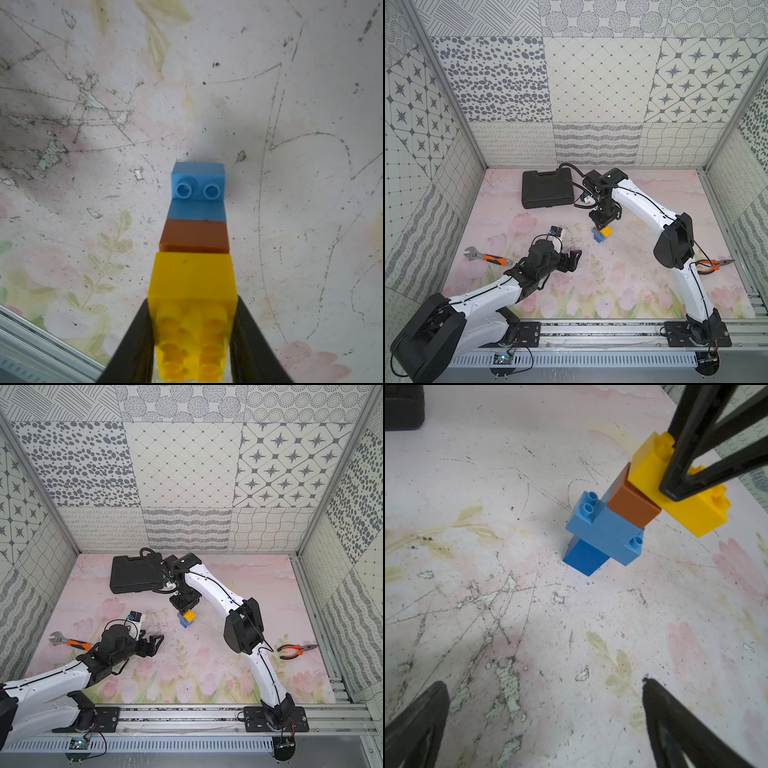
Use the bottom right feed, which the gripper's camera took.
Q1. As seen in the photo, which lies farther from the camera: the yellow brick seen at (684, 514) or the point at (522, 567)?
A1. point at (522, 567)

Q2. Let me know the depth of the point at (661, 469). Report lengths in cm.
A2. 13.4

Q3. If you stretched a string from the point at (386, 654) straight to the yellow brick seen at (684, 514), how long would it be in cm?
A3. 20.9

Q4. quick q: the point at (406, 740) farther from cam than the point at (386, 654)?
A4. No.

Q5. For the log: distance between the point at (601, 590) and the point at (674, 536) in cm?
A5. 16.9

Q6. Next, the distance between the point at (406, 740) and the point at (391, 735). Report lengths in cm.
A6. 0.5

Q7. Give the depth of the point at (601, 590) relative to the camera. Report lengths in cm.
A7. 22.7

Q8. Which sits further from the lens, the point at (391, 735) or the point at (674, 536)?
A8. point at (674, 536)

